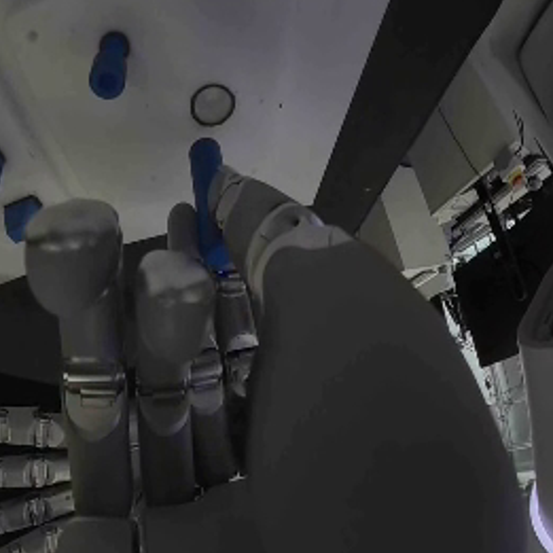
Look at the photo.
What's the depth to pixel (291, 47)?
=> 11.8 cm.
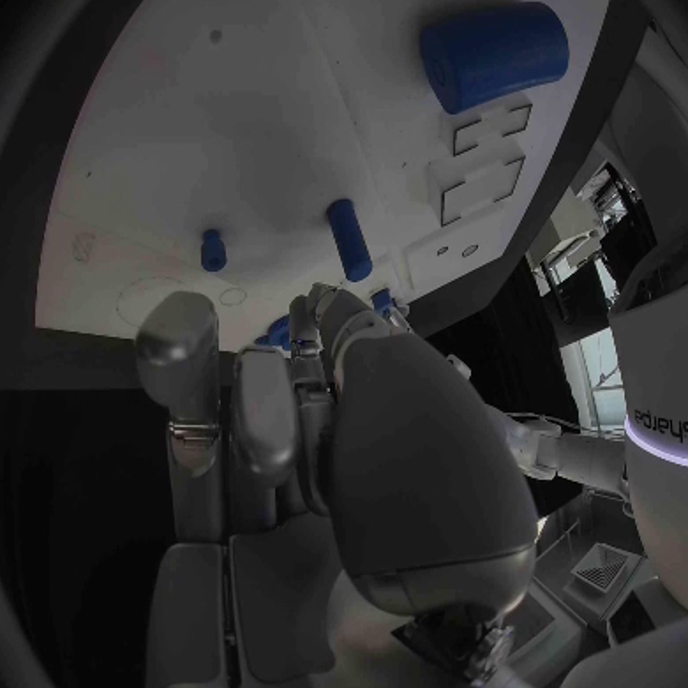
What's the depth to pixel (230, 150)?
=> 7.8 cm.
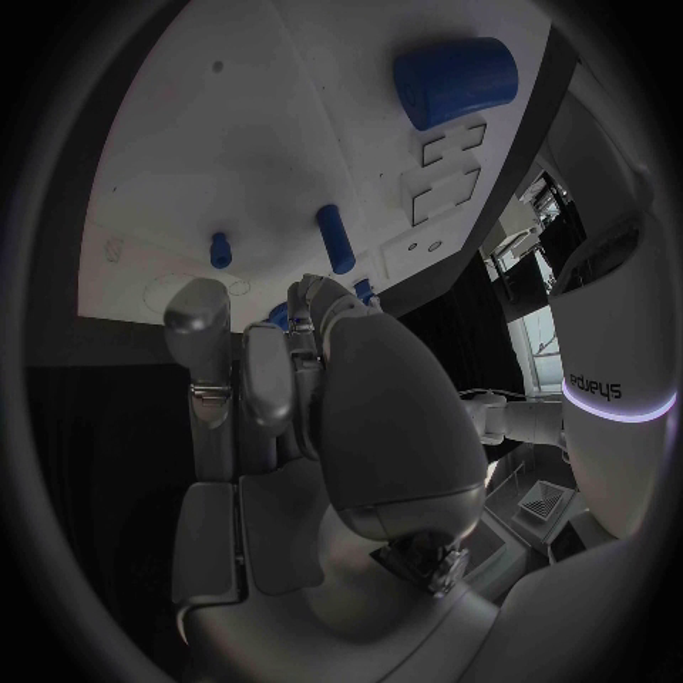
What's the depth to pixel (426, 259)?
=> 28.9 cm.
